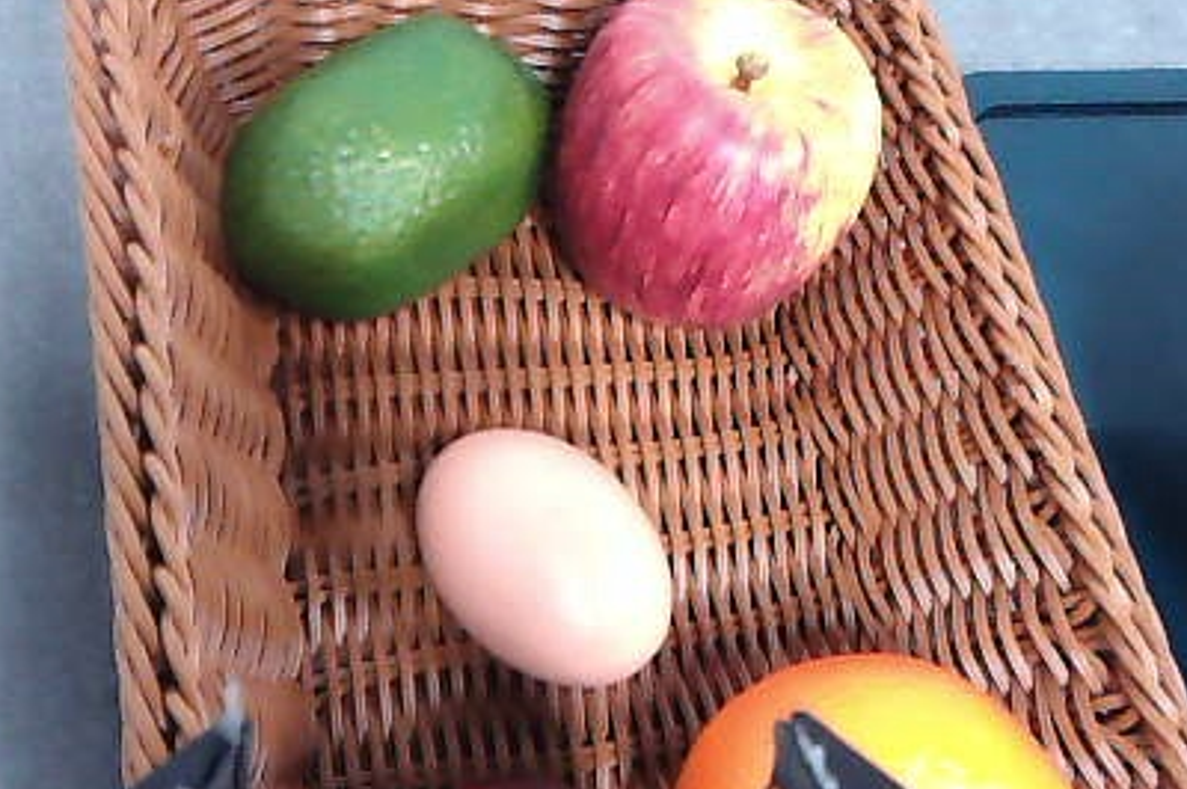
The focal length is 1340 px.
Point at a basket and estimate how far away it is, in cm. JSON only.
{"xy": [179, 407], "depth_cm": 25.0}
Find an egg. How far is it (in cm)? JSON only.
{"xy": [547, 559], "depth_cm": 26.3}
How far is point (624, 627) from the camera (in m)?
0.26
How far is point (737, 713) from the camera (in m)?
0.26
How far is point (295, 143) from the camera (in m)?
0.27
